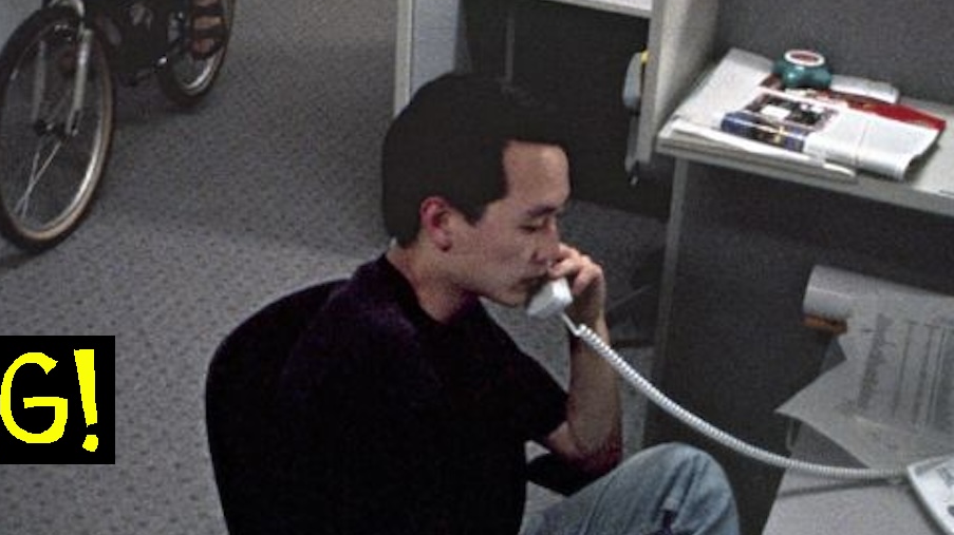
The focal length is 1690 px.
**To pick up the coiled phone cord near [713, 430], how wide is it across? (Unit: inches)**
0.5 in.

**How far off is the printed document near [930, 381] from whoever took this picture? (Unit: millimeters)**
1950 mm.

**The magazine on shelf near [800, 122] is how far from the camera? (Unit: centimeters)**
215.0 cm.

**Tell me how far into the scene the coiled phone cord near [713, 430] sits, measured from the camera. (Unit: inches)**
75.1 in.

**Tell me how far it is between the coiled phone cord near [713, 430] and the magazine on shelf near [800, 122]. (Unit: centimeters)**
44.7 cm.

